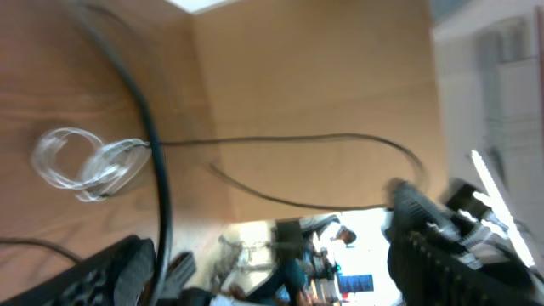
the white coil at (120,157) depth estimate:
59 centimeters
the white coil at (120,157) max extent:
20 centimeters
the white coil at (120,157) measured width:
13 centimeters
